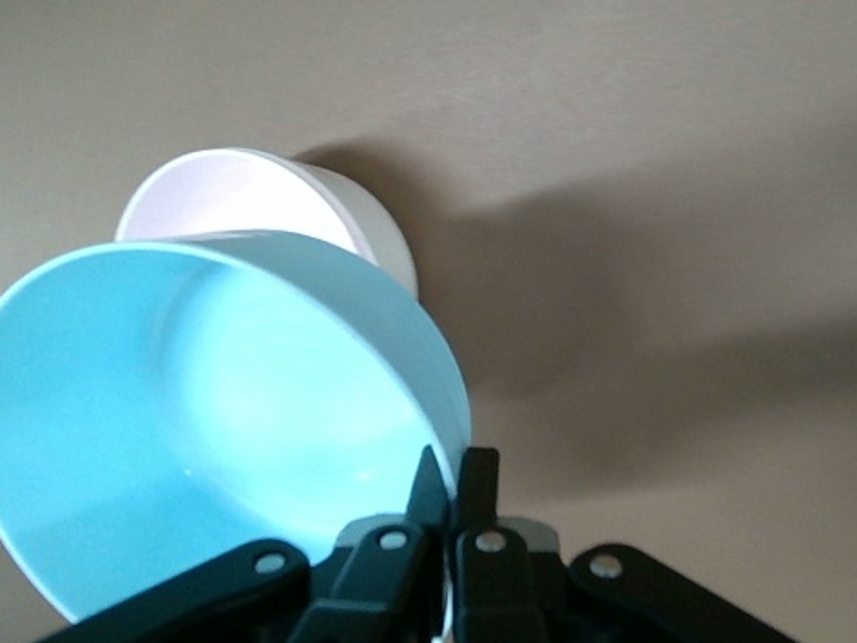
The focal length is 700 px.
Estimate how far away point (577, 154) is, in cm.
25.6
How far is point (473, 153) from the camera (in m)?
0.270
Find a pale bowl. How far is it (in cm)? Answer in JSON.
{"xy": [259, 200], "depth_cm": 27.8}
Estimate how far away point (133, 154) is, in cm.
32.7
